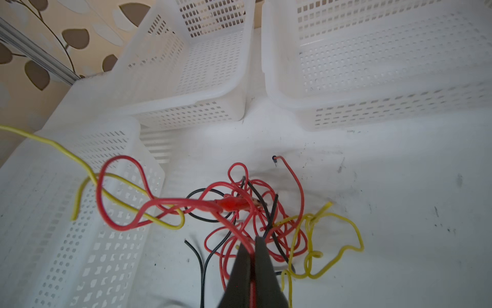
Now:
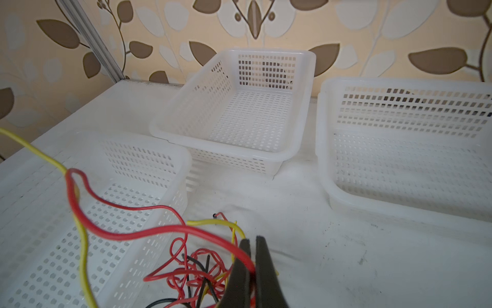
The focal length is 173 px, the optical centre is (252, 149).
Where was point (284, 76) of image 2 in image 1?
[233, 8]
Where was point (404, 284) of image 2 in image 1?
[385, 175]
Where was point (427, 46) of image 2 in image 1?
out of view
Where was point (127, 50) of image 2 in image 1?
[65, 44]
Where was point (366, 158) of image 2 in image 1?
[337, 66]
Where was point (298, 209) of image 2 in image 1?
[271, 142]
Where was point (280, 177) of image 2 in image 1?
[249, 118]
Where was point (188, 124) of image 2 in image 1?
[142, 96]
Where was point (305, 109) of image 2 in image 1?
[248, 29]
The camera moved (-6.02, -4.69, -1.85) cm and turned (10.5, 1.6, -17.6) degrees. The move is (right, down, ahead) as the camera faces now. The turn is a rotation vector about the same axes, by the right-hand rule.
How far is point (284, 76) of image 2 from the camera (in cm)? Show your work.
Same point in image 1: (233, 8)
Lens distortion: small, but non-square pixels can throw off triangulation
Depth: about 48.6 cm
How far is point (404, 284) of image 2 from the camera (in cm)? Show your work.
Same point in image 1: (385, 175)
Lens distortion: small, but non-square pixels can throw off triangulation
Depth: about 21.9 cm
